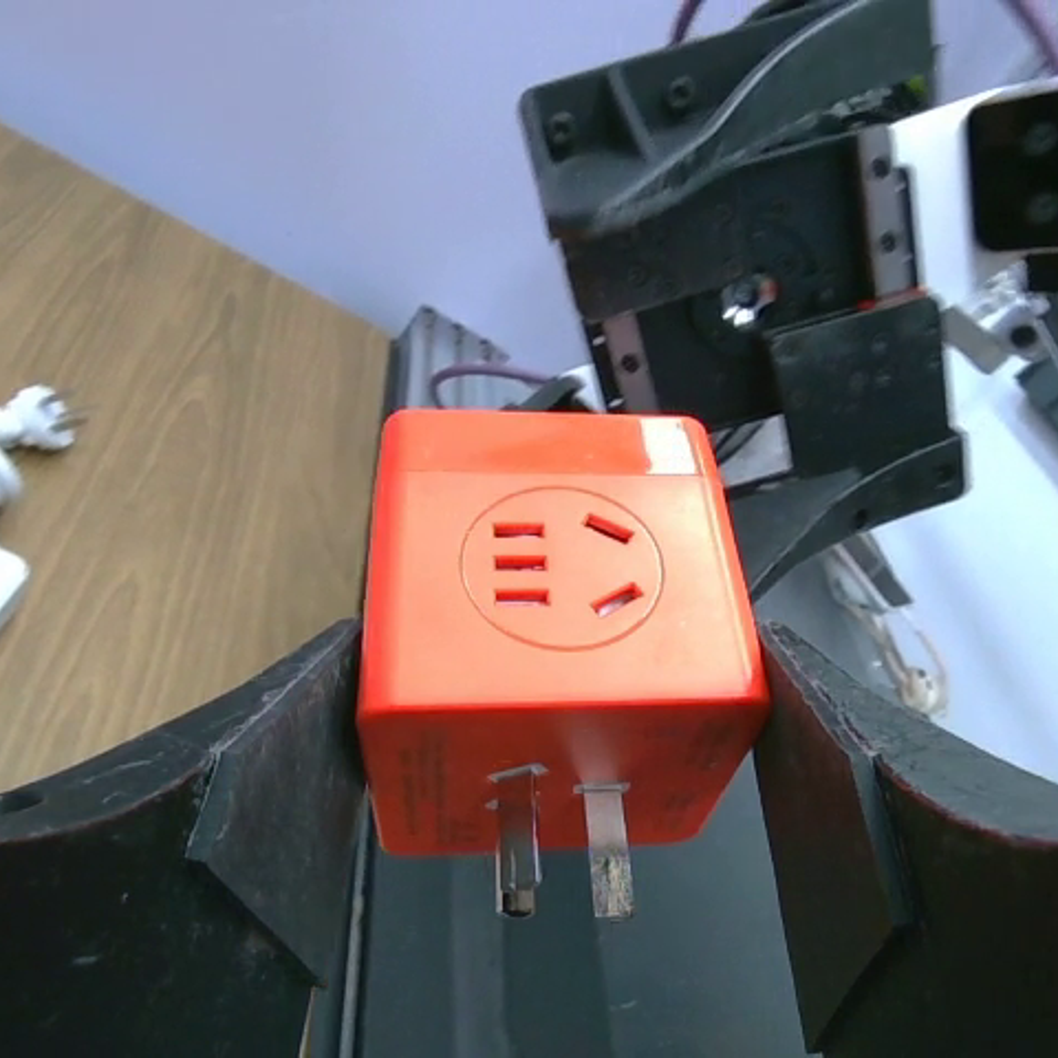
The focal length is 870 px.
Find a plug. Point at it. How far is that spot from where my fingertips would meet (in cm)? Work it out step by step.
Where the fingertips would meet: at (565, 635), depth ≈ 14.9 cm
Plug: at (565, 695), depth ≈ 12.1 cm
Forward = object depth - fingertip depth = 12.1 - 14.9 = -2.8 cm
Right of the fingertips ≈ 0.1 cm
Down from the fingertips ≈ 0.5 cm
Straight-line distance = √(forward² + right² + down²) = √((-2.8)² + 0.1² + 0.5²) = 2.8 cm
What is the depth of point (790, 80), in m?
0.19
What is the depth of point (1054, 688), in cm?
169.9
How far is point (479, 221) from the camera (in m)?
0.70
